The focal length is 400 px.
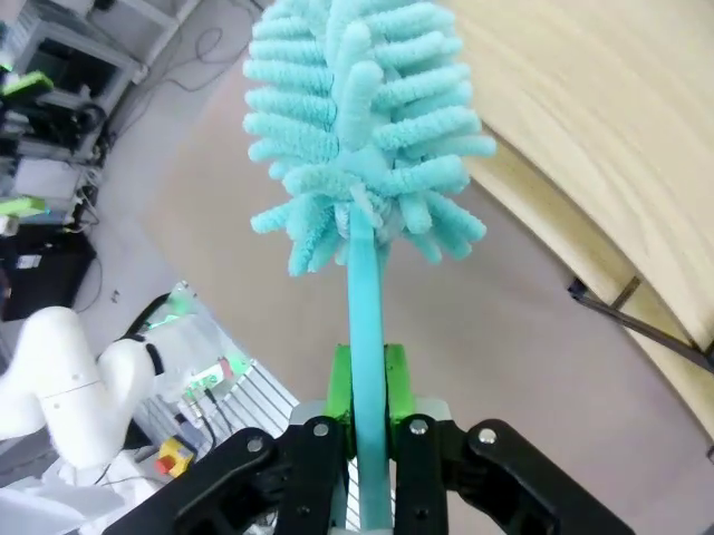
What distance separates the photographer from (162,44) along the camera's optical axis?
165.0 centimetres

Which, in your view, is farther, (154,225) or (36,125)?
(36,125)

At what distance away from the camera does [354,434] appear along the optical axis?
0.358 feet

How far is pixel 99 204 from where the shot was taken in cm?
183.5

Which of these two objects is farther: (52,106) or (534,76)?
(52,106)

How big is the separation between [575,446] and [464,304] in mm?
274

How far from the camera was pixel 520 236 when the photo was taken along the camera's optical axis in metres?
0.500

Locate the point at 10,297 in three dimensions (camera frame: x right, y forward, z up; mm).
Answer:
(-1704, 1468, -108)

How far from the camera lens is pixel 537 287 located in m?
0.498

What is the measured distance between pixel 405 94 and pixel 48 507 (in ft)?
3.253

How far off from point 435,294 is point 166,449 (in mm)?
716

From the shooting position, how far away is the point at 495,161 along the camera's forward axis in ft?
1.164

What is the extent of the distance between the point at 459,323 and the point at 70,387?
55.3cm

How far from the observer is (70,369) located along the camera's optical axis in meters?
0.460

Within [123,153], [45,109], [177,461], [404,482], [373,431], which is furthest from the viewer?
[123,153]

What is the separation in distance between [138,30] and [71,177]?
2.861ft

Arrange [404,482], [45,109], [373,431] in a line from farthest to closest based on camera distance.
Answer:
1. [45,109]
2. [373,431]
3. [404,482]

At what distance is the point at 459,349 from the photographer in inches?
20.98

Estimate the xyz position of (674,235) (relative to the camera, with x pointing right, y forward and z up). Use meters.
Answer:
(0.164, 0.162, 0.020)

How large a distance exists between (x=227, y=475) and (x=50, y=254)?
2083mm

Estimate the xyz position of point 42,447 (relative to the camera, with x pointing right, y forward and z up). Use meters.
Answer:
(-2.214, 2.048, -1.219)

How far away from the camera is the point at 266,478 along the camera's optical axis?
0.093 metres

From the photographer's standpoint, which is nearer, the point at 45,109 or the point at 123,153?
the point at 45,109
